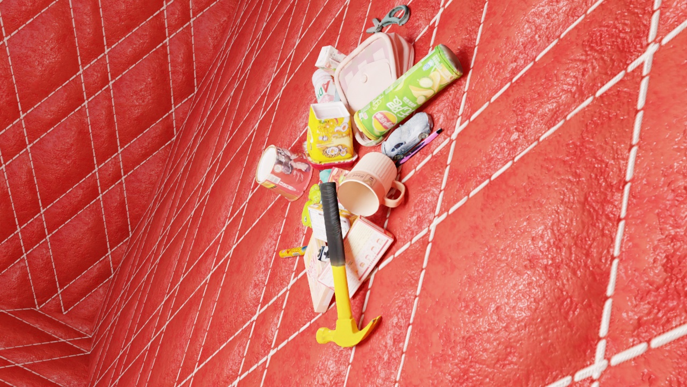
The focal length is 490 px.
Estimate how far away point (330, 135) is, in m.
1.048
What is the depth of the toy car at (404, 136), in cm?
96.2
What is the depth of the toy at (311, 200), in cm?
118.4
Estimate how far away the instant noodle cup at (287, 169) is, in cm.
130.7
